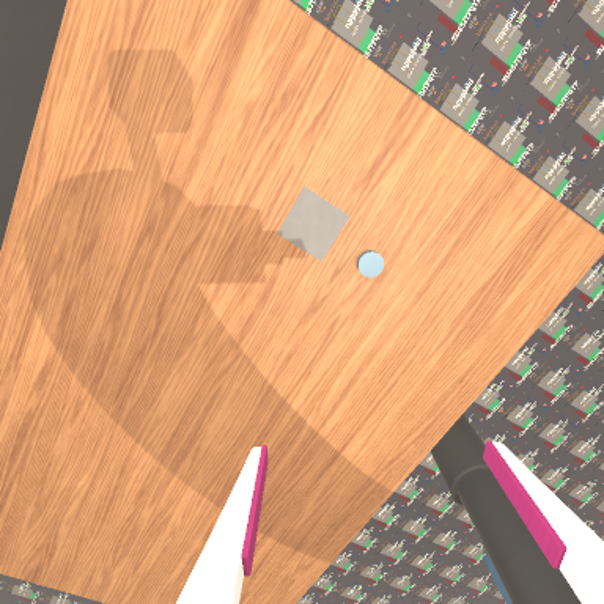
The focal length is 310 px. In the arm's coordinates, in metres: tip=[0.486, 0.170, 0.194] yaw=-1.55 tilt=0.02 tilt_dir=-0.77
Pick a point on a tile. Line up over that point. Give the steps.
Tile: pixel (313, 224)
Where the gripper would land: (326, 266)
Offset right in the image ≈ -0.015 m
Offset up in the image ≈ 0.051 m
Image right, in the arm's axes = (cos(yaw), sin(yaw)) = (cos(-1.55), sin(-1.55)) = (0.021, -1.000)
Image up, in the arm's axes = (-sin(yaw), cos(yaw)) = (1.000, 0.021)
Move = offset right × image right + offset up × image up = -0.015 × (0.021, -1.000) + 0.051 × (1.000, 0.021) = (0.051, 0.016) m
Goal = tip + move = (0.486, 0.170) + (0.051, 0.016) = (0.537, 0.186) m
Length of the move = √(0.051² + 0.016²) = 0.053 m
Lined up already (within 0.02 m)? 0.053 ≥ 0.02, so no
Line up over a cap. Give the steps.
Cap: pixel (370, 263)
Where the gripper would land: (326, 266)
Offset right in the image ≈ 0.051 m
Offset up in the image ≈ 0.006 m
Image right, in the arm's axes = (cos(yaw), sin(yaw)) = (cos(-1.55), sin(-1.55)) = (0.021, -1.000)
Image up, in the arm's axes = (-sin(yaw), cos(yaw)) = (1.000, 0.021)
Move = offset right × image right + offset up × image up = 0.051 × (0.021, -1.000) + 0.006 × (1.000, 0.021) = (0.007, -0.051) m
Goal = tip + move = (0.486, 0.170) + (0.007, -0.051) = (0.493, 0.119) m
Length of the move = √(0.007² + (-0.051)²) = 0.051 m
Lined up already (within 0.02 m)? 0.051 ≥ 0.02, so no
